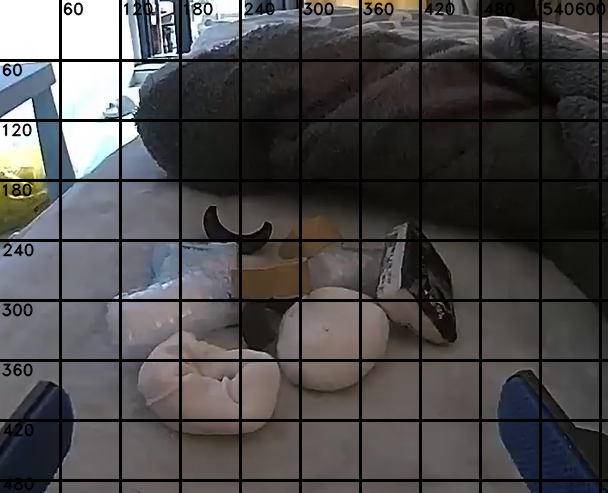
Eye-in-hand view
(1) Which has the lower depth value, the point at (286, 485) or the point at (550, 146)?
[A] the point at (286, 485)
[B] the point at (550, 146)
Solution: A
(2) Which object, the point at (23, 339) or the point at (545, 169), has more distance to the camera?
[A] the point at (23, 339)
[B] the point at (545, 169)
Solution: B
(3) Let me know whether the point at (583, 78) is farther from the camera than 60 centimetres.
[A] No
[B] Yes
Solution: A
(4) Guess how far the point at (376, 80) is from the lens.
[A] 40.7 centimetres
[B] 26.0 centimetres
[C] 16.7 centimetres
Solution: A
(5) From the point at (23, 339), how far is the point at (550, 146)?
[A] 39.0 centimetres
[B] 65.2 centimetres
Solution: A
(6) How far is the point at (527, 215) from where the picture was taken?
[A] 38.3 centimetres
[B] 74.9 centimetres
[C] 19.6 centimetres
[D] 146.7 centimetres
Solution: A
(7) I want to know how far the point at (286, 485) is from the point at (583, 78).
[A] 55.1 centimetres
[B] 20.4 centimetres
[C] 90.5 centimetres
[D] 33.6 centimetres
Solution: D
